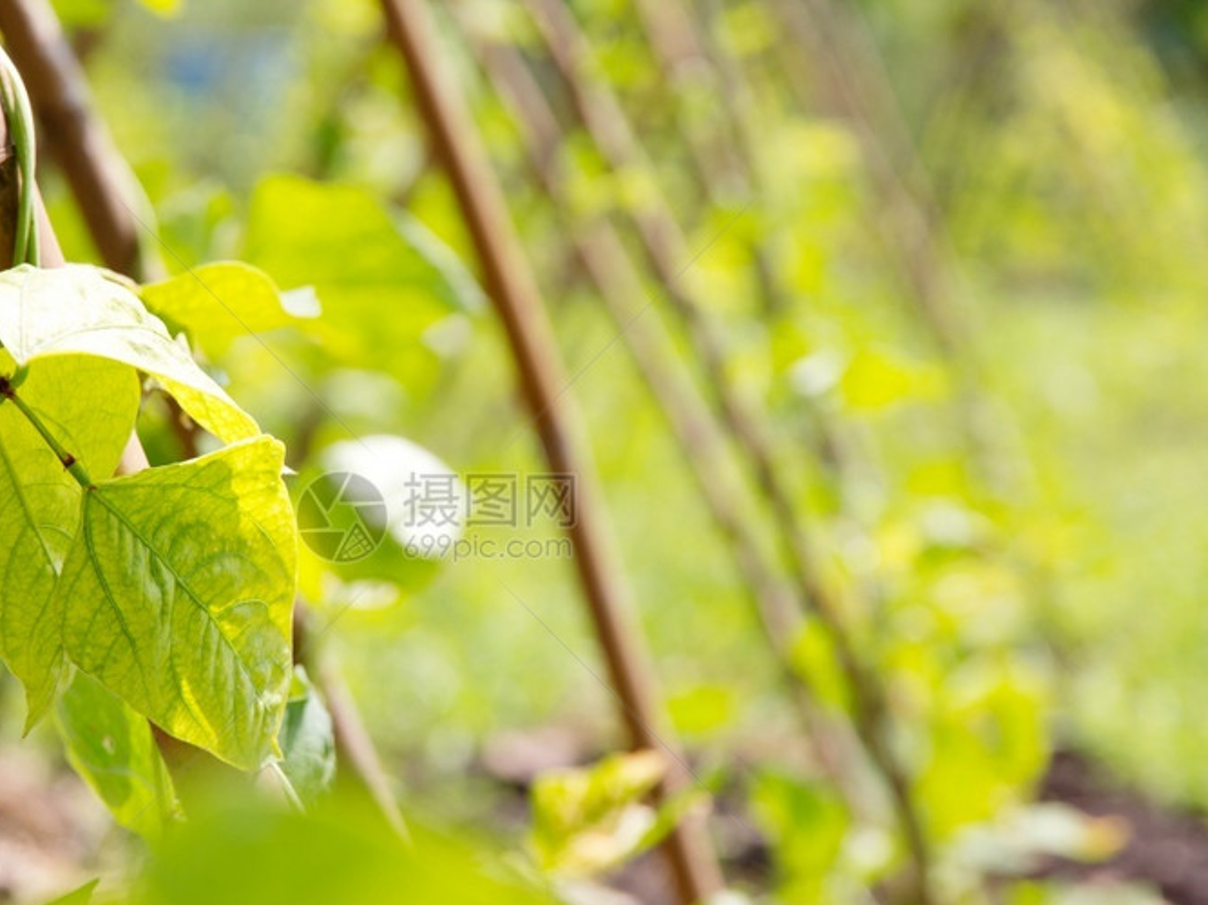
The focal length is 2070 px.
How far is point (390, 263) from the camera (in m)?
0.690
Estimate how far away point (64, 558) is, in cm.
47.2
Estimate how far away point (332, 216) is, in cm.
68.2
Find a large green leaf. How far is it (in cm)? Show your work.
Position in the image: (22, 505)
Edges: (29, 723), (58, 357)
Span in pixels = sqrt((58 - 29)^2 + (723 - 357)^2) = 367 px
Actual span ≈ 8.3 cm
Distance from the camera = focal length * actual span / span in pixels = 2070 * 8.3 / 367 = 46.8 cm
